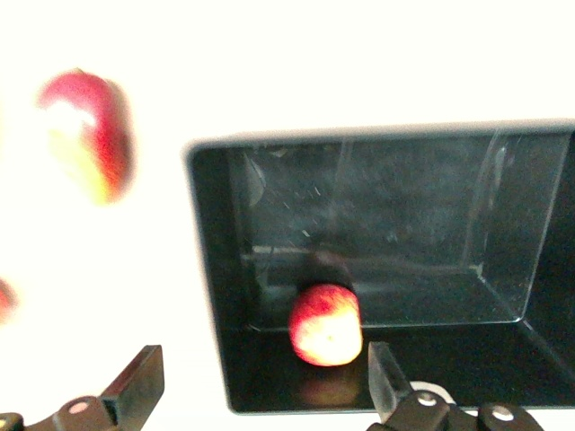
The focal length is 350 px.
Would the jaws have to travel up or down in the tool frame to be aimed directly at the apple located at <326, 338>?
down
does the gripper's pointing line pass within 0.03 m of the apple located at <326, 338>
no
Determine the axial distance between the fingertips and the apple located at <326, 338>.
approximately 0.151 m
